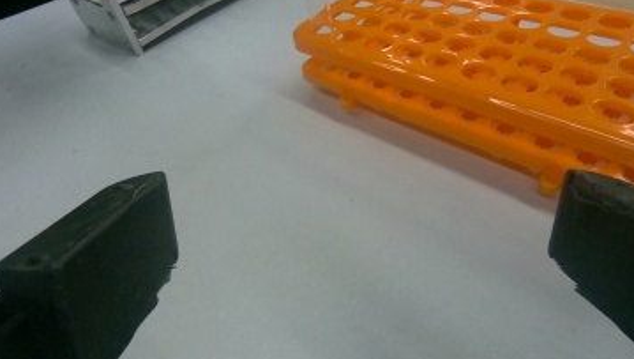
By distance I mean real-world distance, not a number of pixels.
Measured point to point, point [239, 328] and point [152, 181] are 119 millimeters apart.
In the real scene, point [495, 191] and point [34, 85] are separated by 405 millimeters, point to point.
The distance from the camera to point [108, 352] is 67 millimeters.
Along the camera's viewing axis, point [34, 85] is 367 millimeters out.
Along the camera's viewing axis, point [152, 181] is 82 millimeters out.
The z-distance from the camera to point [433, 131] is 253 millimeters.
From the lens, point [90, 202] is about 74 millimeters away.
From the lens, point [495, 191] is about 213 millimeters away.
